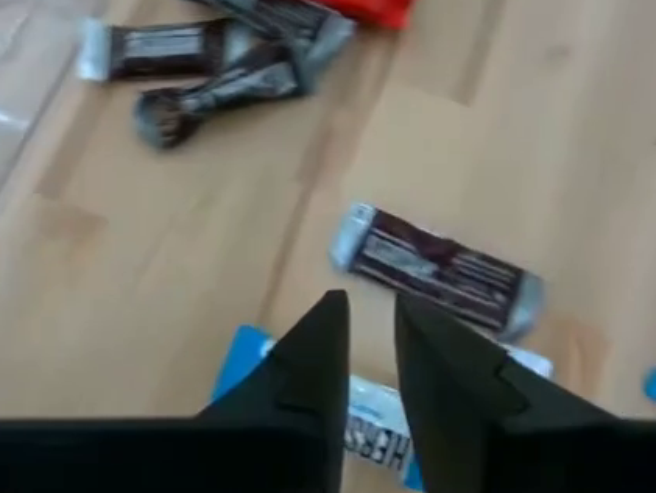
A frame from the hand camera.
**Question:** Which of the dark brown bar at <438, 270> or the blue-and-white bar at <368, 426> survives longer if the picture is cropped upward from its bottom?
**Answer:** the dark brown bar

**Question:** Would lifting the dark brown bar at <438, 270> straight up in the picture leave it on the left side of the image?
**Answer:** no

